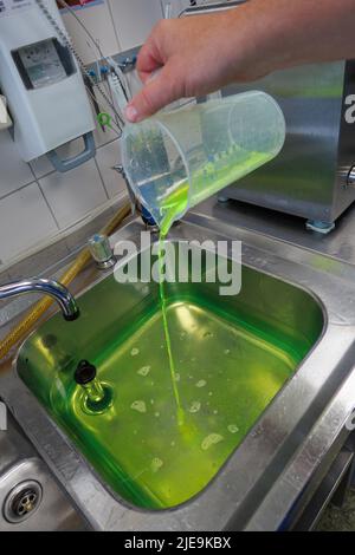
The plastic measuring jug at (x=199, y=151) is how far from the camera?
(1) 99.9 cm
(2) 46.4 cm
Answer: (2) 46.4 cm
